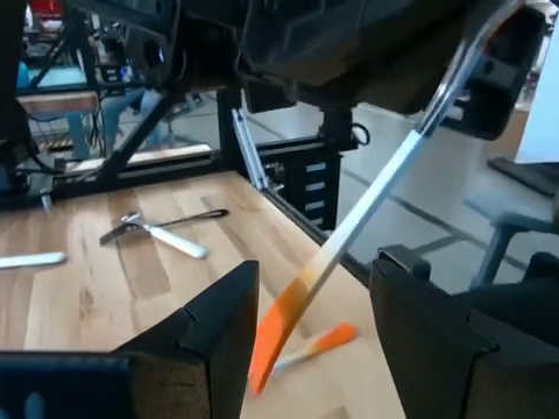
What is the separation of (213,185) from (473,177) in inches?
114.36

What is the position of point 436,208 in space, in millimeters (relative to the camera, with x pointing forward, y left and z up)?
(2497, -1047, 4)

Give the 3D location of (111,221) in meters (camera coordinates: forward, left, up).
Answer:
(0.534, 0.237, -0.017)

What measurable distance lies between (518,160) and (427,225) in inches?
61.95

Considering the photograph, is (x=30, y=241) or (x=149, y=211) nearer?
(x=30, y=241)

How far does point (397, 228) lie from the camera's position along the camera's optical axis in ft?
7.439

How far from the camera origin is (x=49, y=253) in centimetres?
45.4

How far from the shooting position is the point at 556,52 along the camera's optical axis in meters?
2.763

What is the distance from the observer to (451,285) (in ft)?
5.790

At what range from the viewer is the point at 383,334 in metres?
0.094

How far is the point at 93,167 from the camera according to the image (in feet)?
2.170

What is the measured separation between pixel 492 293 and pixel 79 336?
55.5 centimetres

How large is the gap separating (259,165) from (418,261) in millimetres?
367

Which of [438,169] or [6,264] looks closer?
[6,264]

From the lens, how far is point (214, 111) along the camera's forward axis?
2.189 ft

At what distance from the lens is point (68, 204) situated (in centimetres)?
58.5

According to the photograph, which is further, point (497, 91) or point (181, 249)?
point (181, 249)

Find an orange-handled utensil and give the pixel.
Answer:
(370, 210)
